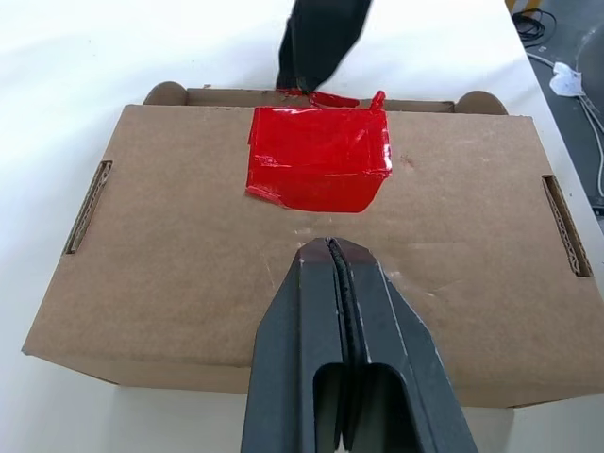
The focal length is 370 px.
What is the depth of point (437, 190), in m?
0.122
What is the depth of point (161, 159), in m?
0.130
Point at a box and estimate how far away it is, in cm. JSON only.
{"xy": [175, 263], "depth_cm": 10.7}
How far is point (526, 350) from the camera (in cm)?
9.5
